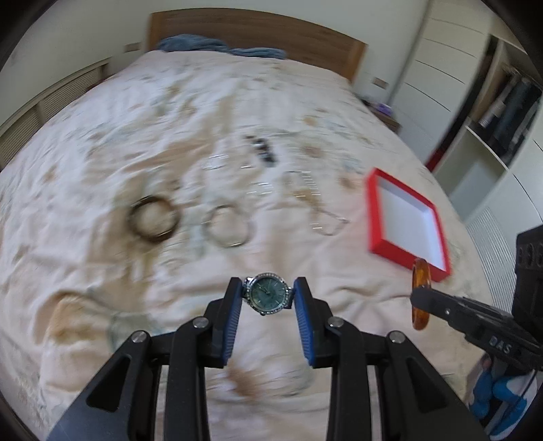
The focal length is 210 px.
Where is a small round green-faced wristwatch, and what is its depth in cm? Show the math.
Pixel: (268, 293)
Edge pixels: (245, 299), (291, 287)
Size in pixels = sqrt((291 - 245)**2 + (299 - 287)**2) = 48 px
Physical size ~ 2.6 cm
Depth = focal length * physical size / size in pixels = 210 * 2.6 / 48 = 11.4 cm
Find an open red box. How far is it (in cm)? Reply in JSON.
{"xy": [407, 221], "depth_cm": 39.1}
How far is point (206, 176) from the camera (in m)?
0.34
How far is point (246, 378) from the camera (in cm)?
16.0
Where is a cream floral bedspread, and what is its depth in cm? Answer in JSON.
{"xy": [101, 142], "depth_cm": 31.3}
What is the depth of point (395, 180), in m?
0.41
